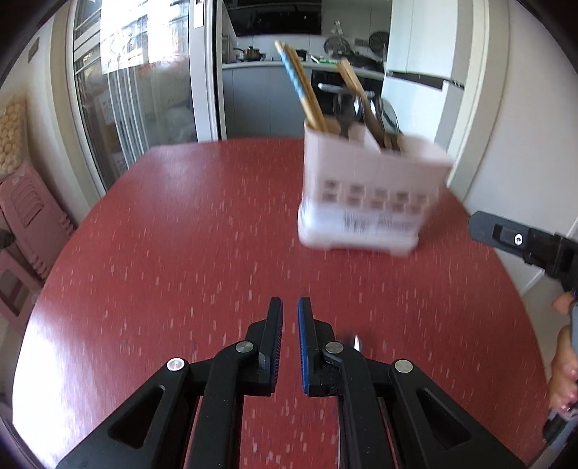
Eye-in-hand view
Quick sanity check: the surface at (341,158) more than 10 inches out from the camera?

Nope

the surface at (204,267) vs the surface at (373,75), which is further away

The surface at (373,75)

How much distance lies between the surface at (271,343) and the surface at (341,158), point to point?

6.3 inches

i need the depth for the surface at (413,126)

25.9 inches

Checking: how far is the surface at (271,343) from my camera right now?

3.1 inches

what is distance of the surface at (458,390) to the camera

5.4 inches

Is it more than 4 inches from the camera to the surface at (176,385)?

Nope

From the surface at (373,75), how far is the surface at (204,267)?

76.2 inches

